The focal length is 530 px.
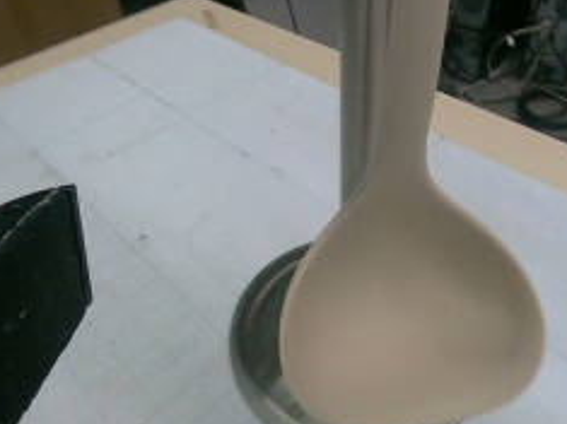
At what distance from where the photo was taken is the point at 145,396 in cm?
29.6

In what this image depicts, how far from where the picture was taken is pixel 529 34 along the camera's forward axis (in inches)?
62.02

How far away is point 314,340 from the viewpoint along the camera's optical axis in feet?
0.601

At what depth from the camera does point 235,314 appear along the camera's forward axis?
330 millimetres

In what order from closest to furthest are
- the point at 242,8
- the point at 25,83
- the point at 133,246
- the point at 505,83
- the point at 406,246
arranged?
the point at 406,246 → the point at 133,246 → the point at 25,83 → the point at 242,8 → the point at 505,83

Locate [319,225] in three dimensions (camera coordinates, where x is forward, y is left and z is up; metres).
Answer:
(0.383, -0.026, -0.009)

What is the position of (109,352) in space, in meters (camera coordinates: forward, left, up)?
(0.318, 0.104, -0.084)

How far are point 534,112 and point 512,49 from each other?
8.44 inches

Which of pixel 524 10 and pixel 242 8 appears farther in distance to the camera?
pixel 524 10

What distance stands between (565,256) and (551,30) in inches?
57.46

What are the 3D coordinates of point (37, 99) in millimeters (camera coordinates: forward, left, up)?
(535, 255, 117)

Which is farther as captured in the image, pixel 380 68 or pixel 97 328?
pixel 97 328

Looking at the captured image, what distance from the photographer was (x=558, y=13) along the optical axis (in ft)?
4.953

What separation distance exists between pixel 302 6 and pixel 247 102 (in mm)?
1968

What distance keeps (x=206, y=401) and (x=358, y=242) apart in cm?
16.6

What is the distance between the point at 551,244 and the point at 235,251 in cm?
21.6

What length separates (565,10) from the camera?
1.497 meters

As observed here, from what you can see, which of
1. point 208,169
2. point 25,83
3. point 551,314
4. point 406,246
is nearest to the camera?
point 406,246

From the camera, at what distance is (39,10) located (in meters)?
1.769

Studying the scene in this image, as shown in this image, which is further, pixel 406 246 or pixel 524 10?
pixel 524 10

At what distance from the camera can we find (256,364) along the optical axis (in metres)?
0.303

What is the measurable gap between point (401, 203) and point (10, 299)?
0.402ft

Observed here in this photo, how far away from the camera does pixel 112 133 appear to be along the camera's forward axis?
0.482 meters
